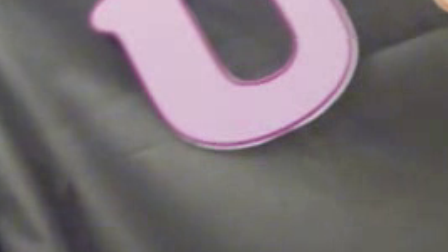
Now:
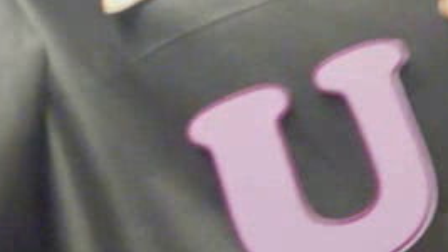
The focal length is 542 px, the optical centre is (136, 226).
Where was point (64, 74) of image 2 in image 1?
out of view
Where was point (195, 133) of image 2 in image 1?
[98, 21]
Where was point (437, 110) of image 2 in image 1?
out of view
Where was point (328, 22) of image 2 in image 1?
out of view
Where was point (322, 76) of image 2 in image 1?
out of view
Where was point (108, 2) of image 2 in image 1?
out of view
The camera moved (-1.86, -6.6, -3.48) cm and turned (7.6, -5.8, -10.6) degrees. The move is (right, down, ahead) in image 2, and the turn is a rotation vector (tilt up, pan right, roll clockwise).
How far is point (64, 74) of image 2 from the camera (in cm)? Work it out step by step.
Same point in image 1: out of view, so can't triangulate
Estimated depth: about 85.0 cm
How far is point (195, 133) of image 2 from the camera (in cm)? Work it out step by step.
Same point in image 1: (98, 21)
Lens distortion: too large to triangulate
Estimated depth: about 70.7 cm
